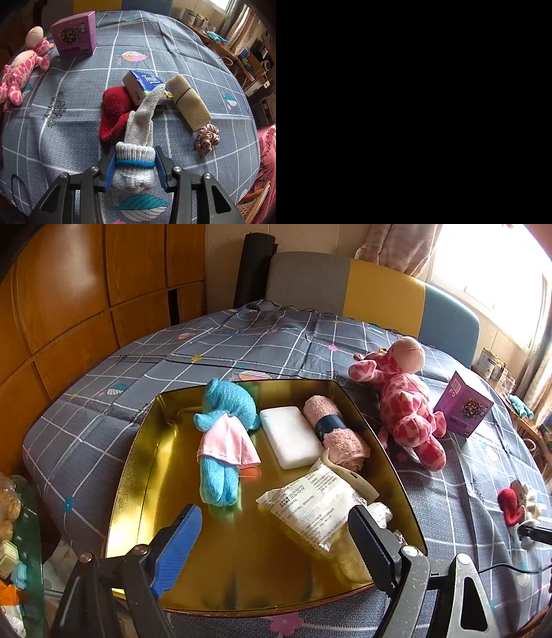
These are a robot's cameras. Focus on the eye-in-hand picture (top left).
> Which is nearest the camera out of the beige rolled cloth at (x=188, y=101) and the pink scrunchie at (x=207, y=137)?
The pink scrunchie
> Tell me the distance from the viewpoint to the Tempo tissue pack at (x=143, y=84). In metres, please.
0.135 metres
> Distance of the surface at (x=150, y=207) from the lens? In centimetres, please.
11.2 centimetres
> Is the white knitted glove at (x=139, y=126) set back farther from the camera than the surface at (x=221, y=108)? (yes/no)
No
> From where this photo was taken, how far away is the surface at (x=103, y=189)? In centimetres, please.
6.2 centimetres
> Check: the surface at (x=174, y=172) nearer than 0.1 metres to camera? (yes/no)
Yes
